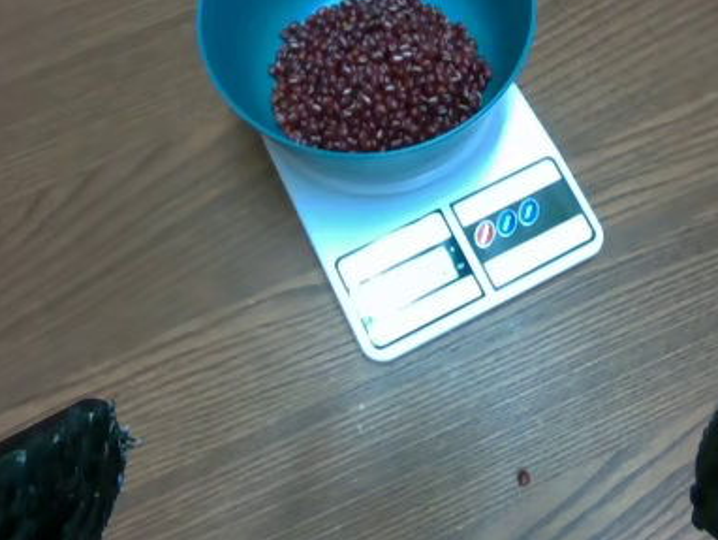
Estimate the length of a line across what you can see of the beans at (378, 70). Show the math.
True span: about 12.6 cm
Endpoints: (271, 70), (489, 70)
Span in the image = 489 - 271 = 218 px
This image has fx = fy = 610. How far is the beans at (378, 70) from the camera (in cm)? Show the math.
Distance from the camera = focal length * true span / span in the image = 610 * 12.6 / 218 = 35.3 cm
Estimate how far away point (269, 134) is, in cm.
27.8
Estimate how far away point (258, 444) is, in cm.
33.3
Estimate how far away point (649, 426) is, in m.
0.332
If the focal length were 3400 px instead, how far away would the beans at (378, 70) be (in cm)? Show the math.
Distance from the camera = focal length * true span / span in the image = 3400 * 12.6 / 218 = 196.5 cm
